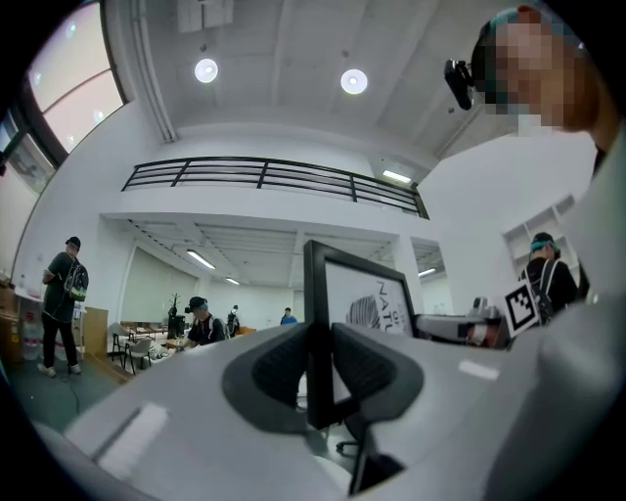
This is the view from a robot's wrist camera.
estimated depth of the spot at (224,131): 2.65 m.
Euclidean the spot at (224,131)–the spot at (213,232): 2.57 m.
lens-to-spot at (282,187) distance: 2.35 m.
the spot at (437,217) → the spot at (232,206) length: 3.36 m.
